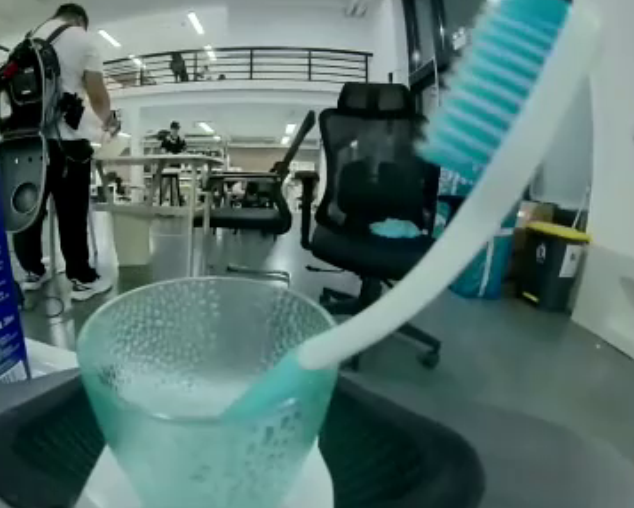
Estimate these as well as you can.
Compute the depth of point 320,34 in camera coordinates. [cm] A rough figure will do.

478

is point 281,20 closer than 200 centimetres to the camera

nope

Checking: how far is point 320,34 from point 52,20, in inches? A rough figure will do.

219

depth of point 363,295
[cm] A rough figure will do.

112

